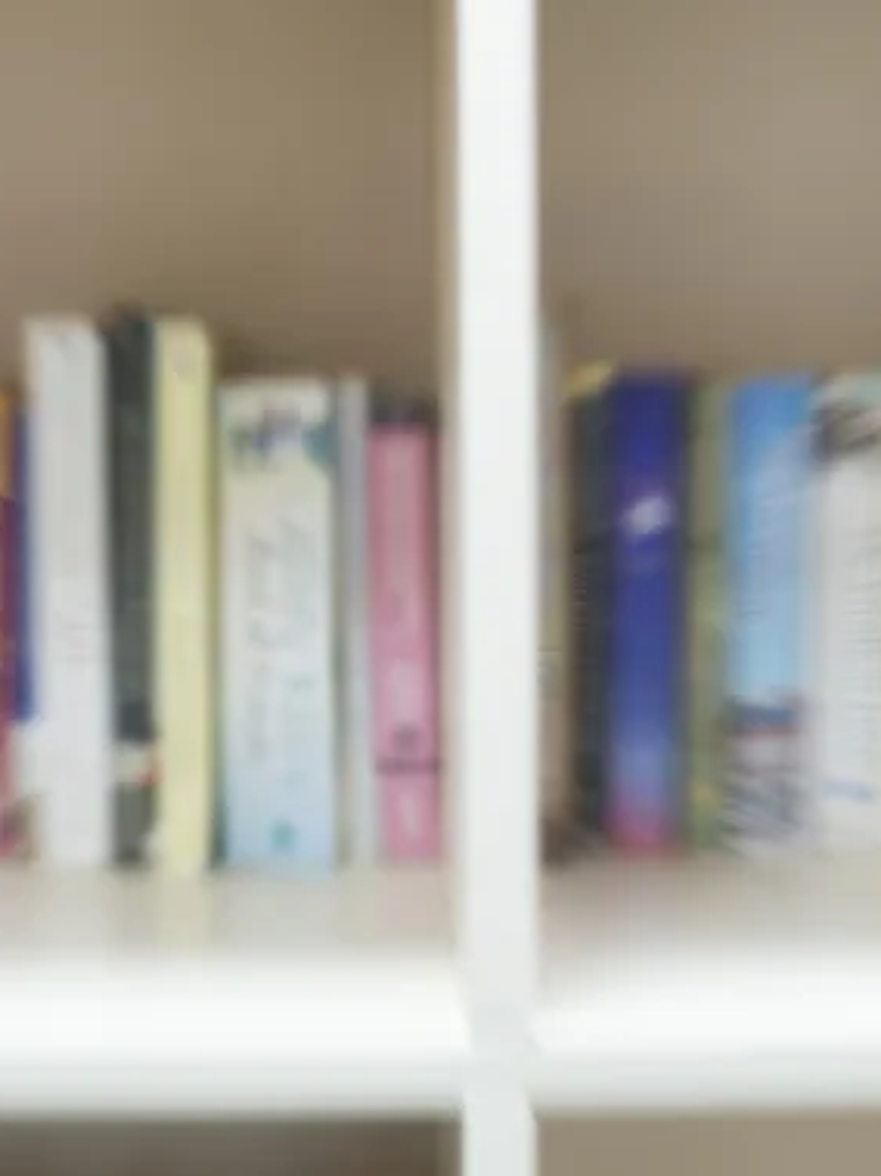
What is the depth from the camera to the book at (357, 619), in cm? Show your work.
Edges: (354, 374), (357, 865)
Physical size across the line of sight ≈ 21.6 cm
Size in the image = √((357 − 354)² + (865 − 374)²) = 491 px
Focal length ≈ 2110 px
Depth = focal length × physical size / size in the image = 2110 × 21.6 / 491 = 92.8 cm
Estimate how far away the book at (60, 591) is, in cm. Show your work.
Edges: (64, 315), (74, 868)
Physical size across the line of sight ≈ 24.3 cm
Size in the image = √((74 − 64)² + (868 − 315)²) = 553 px
Depth = focal length × physical size / size in the image = 2110 × 24.3 / 553 = 92.7 cm
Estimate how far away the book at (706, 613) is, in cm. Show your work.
Edges: (709, 381), (703, 846)
Physical size across the line of sight ≈ 21.3 cm
Size in the image = √((709 − 703)² + (846 − 381)²) = 465 px
Depth = focal length × physical size / size in the image = 2110 × 21.3 / 465 = 96.7 cm
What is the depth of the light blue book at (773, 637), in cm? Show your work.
Edges: (771, 374), (762, 843)
Physical size across the line of sight ≈ 21.3 cm
Size in the image = √((771 − 762)² + (843 − 374)²) = 469 px
Depth = focal length × physical size / size in the image = 2110 × 21.3 / 469 = 95.8 cm
